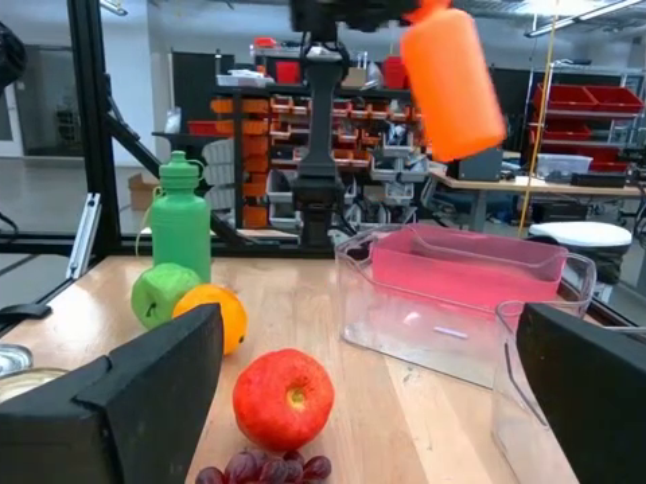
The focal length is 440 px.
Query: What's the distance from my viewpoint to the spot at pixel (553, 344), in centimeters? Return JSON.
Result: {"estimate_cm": 8.8}
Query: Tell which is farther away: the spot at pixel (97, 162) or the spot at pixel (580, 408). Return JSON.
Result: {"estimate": "spot at pixel (97, 162)"}
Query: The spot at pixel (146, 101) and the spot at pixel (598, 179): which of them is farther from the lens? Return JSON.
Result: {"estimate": "spot at pixel (146, 101)"}
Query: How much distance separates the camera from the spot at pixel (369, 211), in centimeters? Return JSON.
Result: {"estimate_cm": 271.2}
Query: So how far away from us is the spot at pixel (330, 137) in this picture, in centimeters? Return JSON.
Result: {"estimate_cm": 76.5}
